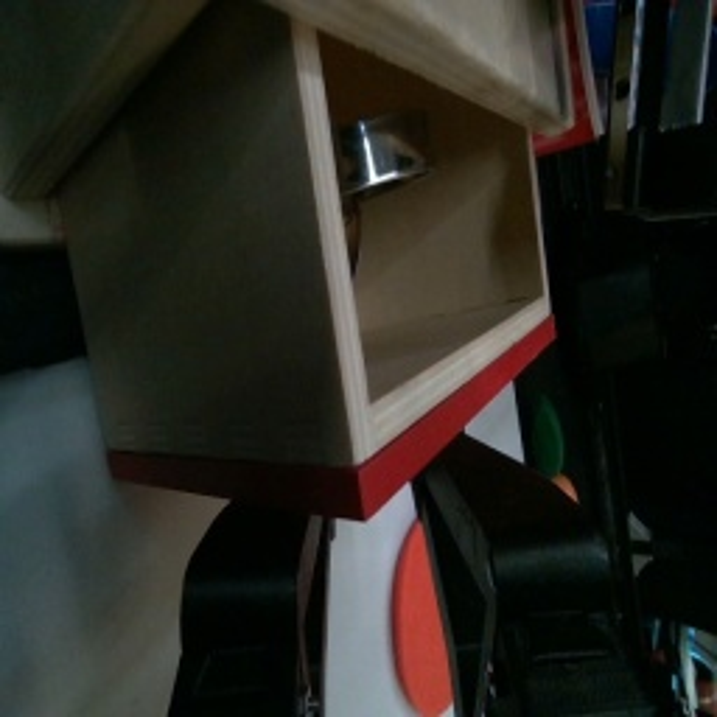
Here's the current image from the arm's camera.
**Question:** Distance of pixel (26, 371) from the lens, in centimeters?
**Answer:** 10.9cm.

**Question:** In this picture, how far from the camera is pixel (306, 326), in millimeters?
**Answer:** 68mm.

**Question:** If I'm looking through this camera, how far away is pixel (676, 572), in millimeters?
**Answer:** 586mm.

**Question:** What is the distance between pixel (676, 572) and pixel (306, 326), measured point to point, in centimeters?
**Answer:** 71.0cm.

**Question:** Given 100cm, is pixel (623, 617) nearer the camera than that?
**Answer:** Yes.

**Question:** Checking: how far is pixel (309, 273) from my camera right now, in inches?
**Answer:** 2.6in.

